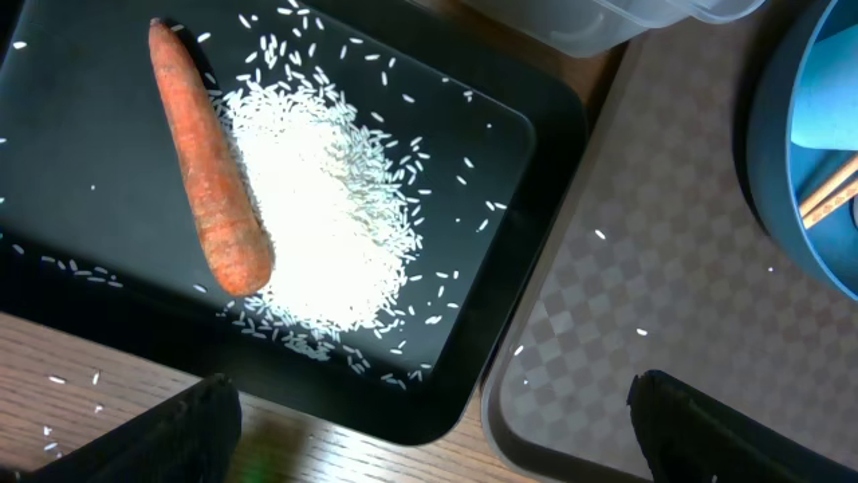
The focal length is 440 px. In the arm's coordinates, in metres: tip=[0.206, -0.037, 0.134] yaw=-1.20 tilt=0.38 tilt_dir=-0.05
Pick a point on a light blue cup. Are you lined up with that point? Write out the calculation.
Light blue cup: at (826, 93)
Spot straight below the gripper: (388, 274)
Offset right in the picture ≈ 0.216 m
Offset up in the picture ≈ 0.096 m
Picture right, in the arm's axes = (cos(yaw), sin(yaw)) = (cos(-1.20), sin(-1.20)) = (0.362, -0.932)
Picture up, in the arm's axes = (-sin(yaw), cos(yaw)) = (0.932, 0.362)
Move = offset right * picture right + offset up * picture up = 0.216 * (0.362, -0.932) + 0.096 * (0.932, 0.362) = (0.168, -0.167) m
Goal = tip + move = (0.206, -0.037) + (0.168, -0.167) = (0.374, -0.204) m
Length of the move = sqrt(0.168^2 + (-0.167)^2) = 0.237 m
Lined up (within 0.02 m)? 0.237 >= 0.02, so no
